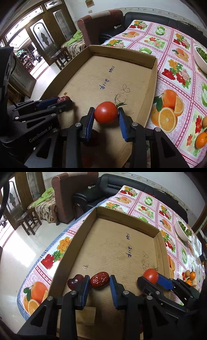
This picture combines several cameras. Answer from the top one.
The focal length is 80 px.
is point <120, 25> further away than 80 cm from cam Yes.
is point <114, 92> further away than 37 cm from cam No.
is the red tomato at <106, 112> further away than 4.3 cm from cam Yes.
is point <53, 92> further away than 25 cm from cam No.
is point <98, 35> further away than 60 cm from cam Yes.
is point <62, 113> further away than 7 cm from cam Yes.
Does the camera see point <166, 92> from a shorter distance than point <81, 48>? Yes.
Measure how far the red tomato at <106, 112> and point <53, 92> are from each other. roughly 15.5 cm
